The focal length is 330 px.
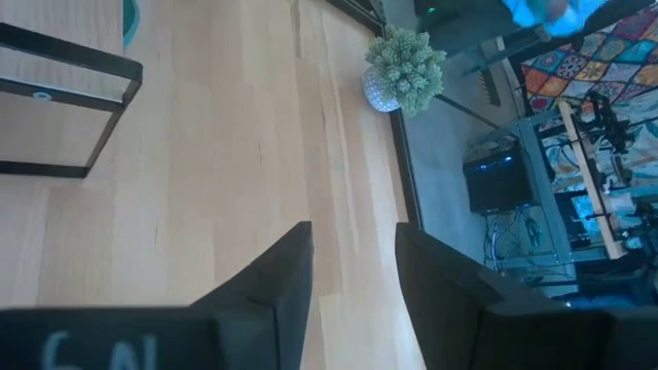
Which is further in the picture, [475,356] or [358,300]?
[358,300]

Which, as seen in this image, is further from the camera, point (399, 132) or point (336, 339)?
point (399, 132)

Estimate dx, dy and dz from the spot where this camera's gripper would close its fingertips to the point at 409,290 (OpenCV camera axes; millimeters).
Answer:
(12, 12, -12)

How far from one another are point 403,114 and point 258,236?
0.434 m

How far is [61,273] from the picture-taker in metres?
0.266

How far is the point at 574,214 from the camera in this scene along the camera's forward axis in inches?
108.88

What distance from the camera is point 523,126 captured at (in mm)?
3050

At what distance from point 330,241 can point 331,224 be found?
0.024 m

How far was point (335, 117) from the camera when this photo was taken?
0.565 metres

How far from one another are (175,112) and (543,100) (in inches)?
199.39

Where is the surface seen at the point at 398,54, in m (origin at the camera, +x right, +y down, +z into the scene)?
(0.113, -0.215, 0.557)

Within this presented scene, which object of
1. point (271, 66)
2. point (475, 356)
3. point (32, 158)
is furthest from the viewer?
point (271, 66)

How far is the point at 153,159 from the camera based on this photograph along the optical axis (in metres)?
0.341

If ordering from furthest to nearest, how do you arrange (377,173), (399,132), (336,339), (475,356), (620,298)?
(620,298) > (399,132) > (377,173) > (336,339) > (475,356)

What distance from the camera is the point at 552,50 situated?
4.291 m

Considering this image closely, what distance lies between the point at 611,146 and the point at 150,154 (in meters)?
3.651

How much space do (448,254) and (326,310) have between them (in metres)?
0.390

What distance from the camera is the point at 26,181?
0.879ft

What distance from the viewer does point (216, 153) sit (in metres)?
0.393

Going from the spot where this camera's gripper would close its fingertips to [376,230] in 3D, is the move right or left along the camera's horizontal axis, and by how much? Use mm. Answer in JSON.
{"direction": "right", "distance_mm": 66}

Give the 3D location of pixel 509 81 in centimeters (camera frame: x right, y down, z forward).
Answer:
(263.2, -149.9, 488.4)

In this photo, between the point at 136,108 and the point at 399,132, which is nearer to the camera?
the point at 136,108

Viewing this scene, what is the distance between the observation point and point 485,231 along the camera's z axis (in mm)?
3073

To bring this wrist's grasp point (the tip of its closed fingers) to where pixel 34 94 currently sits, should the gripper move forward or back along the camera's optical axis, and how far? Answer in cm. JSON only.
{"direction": "forward", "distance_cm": 5.9}

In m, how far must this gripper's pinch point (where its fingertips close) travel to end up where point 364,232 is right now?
0.432

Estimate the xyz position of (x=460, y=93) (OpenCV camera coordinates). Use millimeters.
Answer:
(1356, -948, 3488)

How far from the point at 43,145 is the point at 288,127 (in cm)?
29.5
